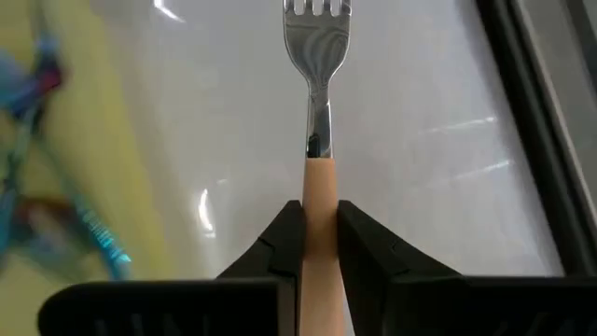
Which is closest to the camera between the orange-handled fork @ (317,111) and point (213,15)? the orange-handled fork @ (317,111)
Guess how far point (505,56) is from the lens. 24 centimeters
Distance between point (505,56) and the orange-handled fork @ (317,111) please 22 centimeters
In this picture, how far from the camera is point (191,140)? 23 centimeters
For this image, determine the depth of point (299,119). 24 centimeters
